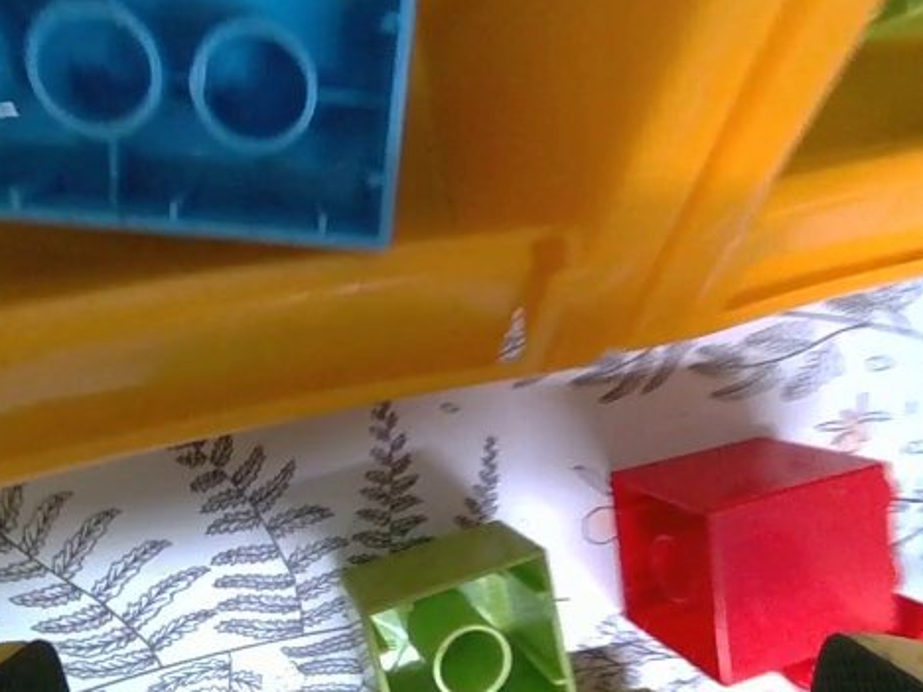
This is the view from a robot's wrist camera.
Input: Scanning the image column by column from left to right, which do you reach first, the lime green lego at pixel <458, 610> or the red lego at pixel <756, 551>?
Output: The lime green lego.
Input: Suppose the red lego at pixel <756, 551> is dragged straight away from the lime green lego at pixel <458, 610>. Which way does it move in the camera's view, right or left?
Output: Right.
